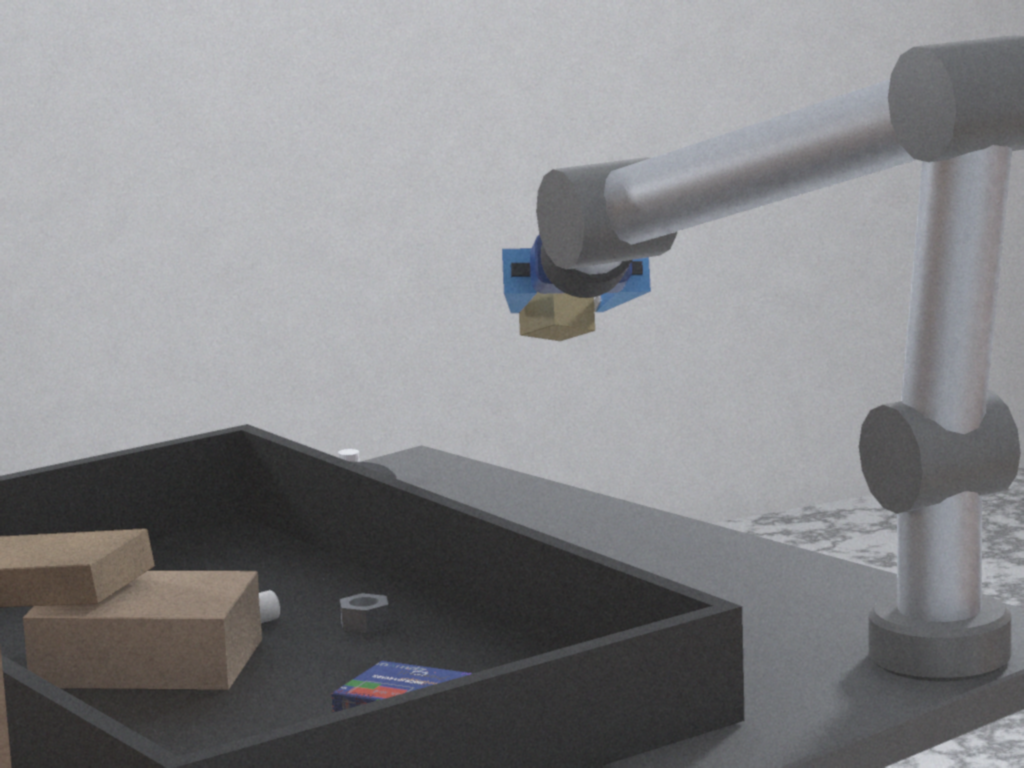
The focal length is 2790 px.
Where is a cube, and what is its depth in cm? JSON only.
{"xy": [557, 317], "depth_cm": 221.4}
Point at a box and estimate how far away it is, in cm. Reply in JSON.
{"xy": [150, 634], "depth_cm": 180.9}
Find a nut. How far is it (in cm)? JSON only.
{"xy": [364, 613], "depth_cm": 190.7}
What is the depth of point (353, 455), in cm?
227.6
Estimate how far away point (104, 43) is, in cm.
455.2
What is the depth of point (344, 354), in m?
4.85
